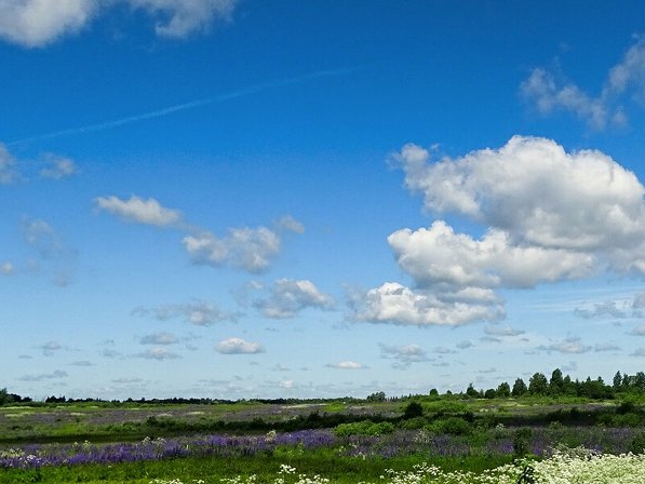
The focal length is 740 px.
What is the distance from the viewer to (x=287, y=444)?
106ft

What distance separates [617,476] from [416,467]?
688 cm

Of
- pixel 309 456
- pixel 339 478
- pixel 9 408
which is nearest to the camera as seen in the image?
pixel 339 478

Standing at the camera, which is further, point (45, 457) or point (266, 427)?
point (266, 427)

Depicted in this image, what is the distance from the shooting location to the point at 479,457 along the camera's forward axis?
25.0m

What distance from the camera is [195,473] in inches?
933

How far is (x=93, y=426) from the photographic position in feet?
170

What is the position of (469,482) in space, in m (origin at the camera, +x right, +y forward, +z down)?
(3.66, 17.87, 6.00)

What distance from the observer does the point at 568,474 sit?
1571 centimetres

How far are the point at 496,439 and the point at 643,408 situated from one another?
34615mm

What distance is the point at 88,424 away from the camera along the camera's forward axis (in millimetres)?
54244

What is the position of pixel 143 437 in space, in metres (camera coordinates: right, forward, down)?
(-10.17, 43.21, 11.24)

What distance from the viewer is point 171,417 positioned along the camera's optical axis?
2384 inches

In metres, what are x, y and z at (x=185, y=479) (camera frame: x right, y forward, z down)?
(-3.88, 21.40, 6.82)

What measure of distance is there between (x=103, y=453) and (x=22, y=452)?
358 cm

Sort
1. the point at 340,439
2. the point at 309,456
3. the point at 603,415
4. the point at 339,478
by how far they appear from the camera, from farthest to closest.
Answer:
the point at 603,415 → the point at 340,439 → the point at 309,456 → the point at 339,478

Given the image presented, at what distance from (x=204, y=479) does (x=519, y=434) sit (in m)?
14.3

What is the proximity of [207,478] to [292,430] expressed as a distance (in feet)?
75.7

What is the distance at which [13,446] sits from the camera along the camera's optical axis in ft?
115

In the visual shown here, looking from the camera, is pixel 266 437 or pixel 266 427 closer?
pixel 266 437

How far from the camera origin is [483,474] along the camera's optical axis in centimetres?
1905

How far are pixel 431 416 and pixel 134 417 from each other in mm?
26973

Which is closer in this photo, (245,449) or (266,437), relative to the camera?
(245,449)
